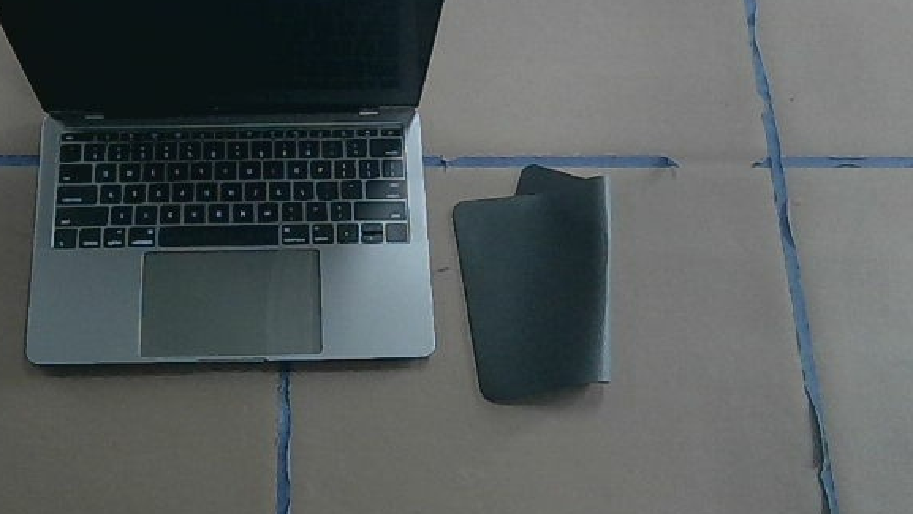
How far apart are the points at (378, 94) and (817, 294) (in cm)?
37.8
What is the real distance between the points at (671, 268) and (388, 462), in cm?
27.3
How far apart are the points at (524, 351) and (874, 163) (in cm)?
34.0
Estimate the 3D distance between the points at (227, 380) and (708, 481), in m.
0.361
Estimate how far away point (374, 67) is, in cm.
91.0
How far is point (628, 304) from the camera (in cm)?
85.6
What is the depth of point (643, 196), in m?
0.890
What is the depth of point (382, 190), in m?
0.883
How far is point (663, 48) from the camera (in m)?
0.938
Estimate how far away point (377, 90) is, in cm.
90.4
